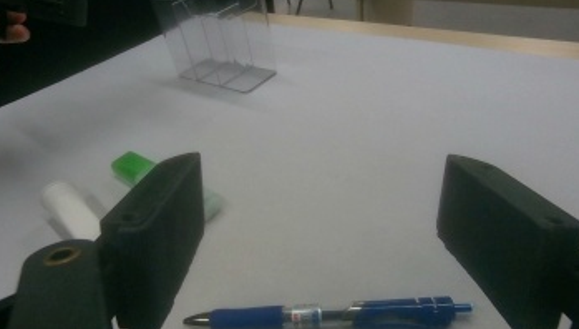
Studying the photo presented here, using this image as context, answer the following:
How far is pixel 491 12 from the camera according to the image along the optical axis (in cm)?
203.7

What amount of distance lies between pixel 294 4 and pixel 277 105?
2.611m

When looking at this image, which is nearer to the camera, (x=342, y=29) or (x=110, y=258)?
(x=110, y=258)

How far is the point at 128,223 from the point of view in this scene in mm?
67

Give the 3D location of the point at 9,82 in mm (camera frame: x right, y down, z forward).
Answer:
(-390, -114, 493)

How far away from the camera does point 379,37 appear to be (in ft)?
1.567

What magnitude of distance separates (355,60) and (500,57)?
15.7cm

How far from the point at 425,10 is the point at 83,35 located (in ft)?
7.176

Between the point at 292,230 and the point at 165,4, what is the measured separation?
1.004 ft

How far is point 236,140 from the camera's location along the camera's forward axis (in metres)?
0.336

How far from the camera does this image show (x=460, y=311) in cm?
18.0

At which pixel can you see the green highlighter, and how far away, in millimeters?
(131, 166), 305 millimeters

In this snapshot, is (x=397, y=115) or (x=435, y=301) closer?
(x=435, y=301)

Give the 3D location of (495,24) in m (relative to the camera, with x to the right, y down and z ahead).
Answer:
(1.200, -0.819, 2.066)

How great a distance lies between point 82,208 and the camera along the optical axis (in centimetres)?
25.9

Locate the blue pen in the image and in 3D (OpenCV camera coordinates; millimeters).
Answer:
(335, 316), at (23, 77, 185)

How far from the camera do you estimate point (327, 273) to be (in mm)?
216

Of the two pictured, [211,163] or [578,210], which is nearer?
[578,210]

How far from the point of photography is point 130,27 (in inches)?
23.49
